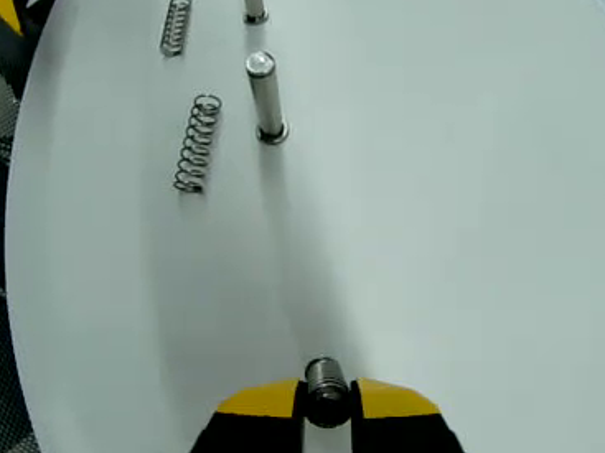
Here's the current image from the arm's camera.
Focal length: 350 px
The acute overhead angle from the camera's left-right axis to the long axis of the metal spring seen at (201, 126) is 84°.
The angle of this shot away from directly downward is 13°.
